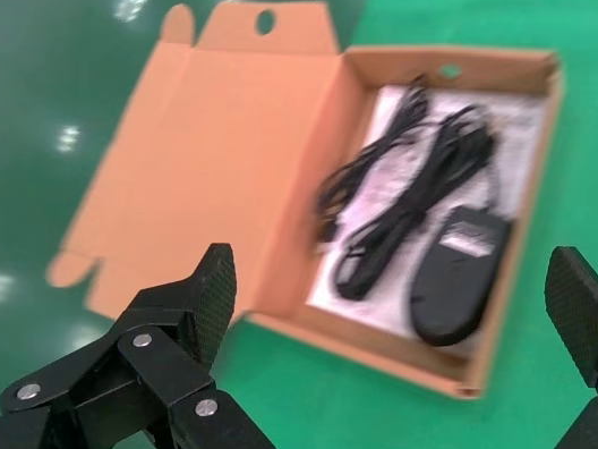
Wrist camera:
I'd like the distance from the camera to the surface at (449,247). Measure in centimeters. Its depth is about 34.7 cm.
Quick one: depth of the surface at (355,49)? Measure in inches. 16.6 in from the camera.
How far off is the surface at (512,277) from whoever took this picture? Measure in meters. I'd estimate 0.335 m.
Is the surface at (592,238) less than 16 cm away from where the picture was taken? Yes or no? no
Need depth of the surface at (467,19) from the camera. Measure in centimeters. Looks like 41.7 cm.
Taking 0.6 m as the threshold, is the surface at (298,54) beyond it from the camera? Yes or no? no
